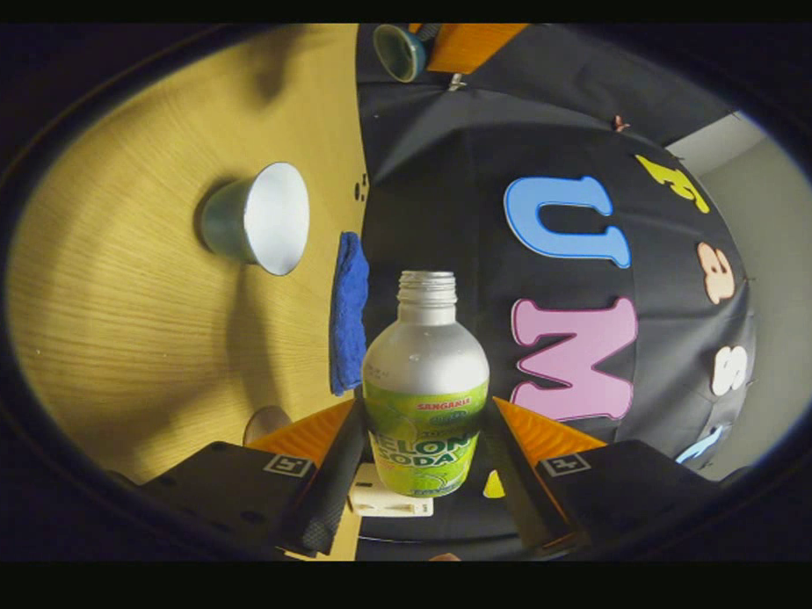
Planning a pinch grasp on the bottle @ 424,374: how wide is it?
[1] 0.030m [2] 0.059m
[2]
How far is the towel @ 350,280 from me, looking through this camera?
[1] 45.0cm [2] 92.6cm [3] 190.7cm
[1]
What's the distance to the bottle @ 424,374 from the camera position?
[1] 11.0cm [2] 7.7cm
[1]
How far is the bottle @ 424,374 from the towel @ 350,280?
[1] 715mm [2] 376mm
[2]
